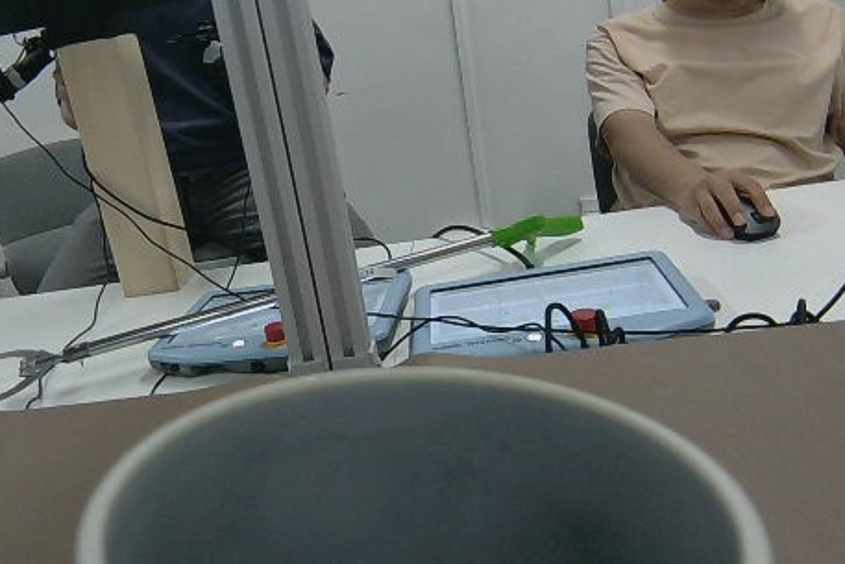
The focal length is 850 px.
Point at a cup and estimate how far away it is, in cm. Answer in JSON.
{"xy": [359, 539], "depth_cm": 14.9}
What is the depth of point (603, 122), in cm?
152.2
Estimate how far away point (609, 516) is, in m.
0.135
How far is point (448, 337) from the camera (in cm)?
90.4
